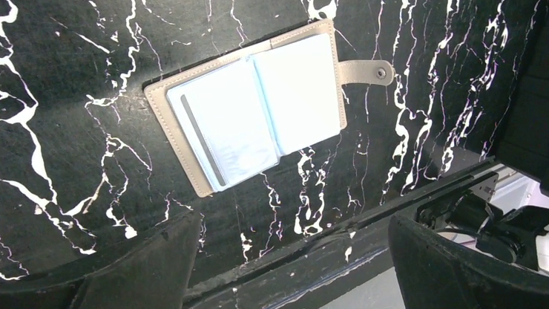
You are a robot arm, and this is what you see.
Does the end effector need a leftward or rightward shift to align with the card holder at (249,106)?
Going by the photo, left.
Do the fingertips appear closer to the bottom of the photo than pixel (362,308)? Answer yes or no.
No.
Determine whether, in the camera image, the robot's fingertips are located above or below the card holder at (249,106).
The robot's fingertips appear below the card holder at (249,106) in the camera image.
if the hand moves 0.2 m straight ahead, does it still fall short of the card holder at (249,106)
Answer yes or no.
no
